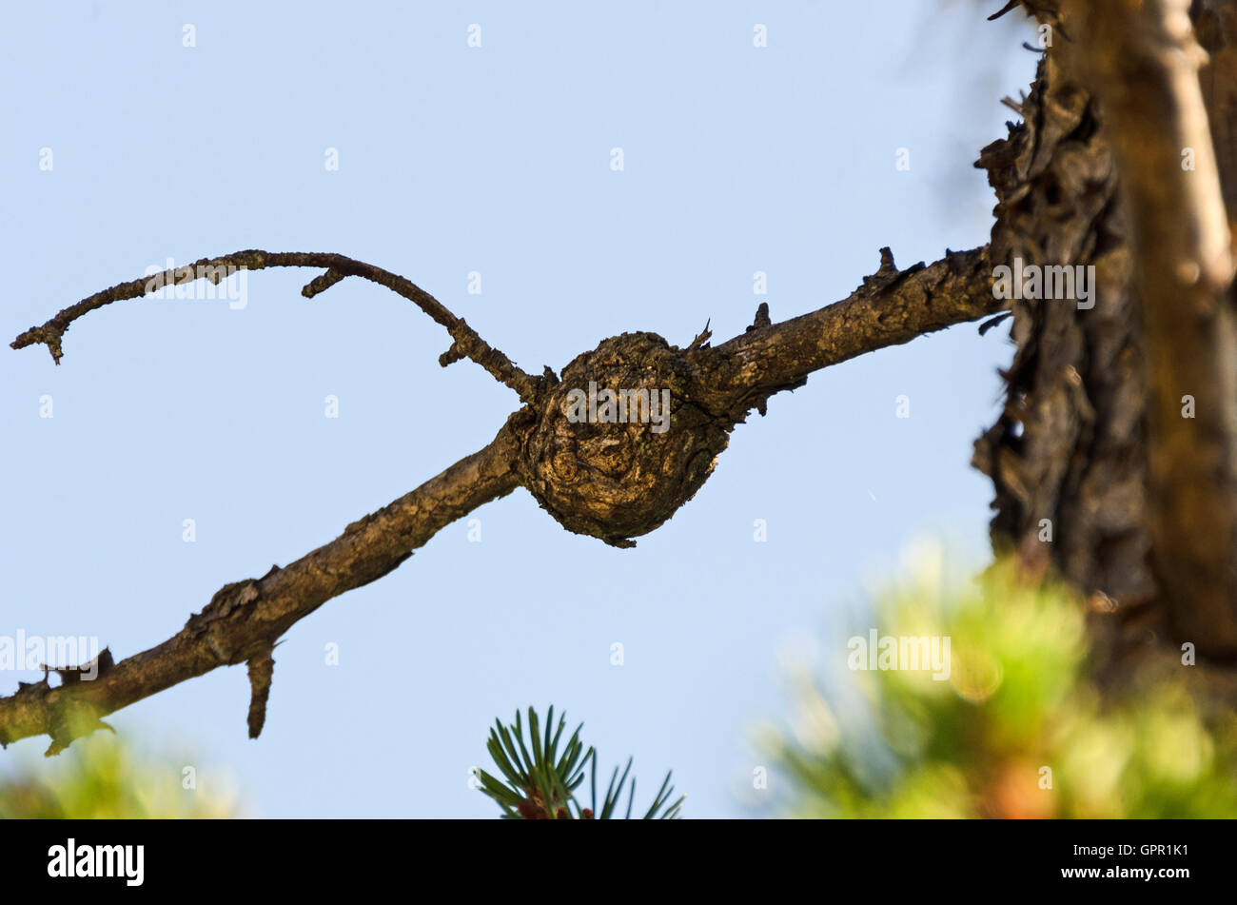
Question: How wide do my fingers need to spread to hold the knot on branch at pixel (x=622, y=439) in centimeters?
Answer: 6.4 cm

Question: How long would the curved branch at pixel (x=310, y=289) be if I held it up to a ruler in centimeters?
Answer: 16.3 cm

Question: At what distance from the camera does the knot on branch at pixel (x=622, y=439) appear in centimeters?
Answer: 49.6 cm

